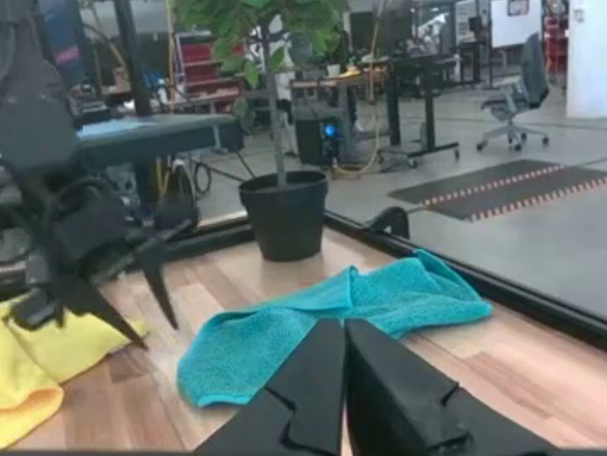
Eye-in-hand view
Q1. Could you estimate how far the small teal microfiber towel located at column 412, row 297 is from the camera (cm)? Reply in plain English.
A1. The z-distance from the camera to the small teal microfiber towel is 53.8 centimeters.

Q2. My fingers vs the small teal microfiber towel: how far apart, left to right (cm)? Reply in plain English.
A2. In the left-right direction, the small teal microfiber towel is displaced from the claw by 11.0 centimeters right.

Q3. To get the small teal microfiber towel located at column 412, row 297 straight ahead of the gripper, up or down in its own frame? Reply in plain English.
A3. For pointing at the small teal microfiber towel located at column 412, row 297, the required vertical shift in the gripper's own frame is down.

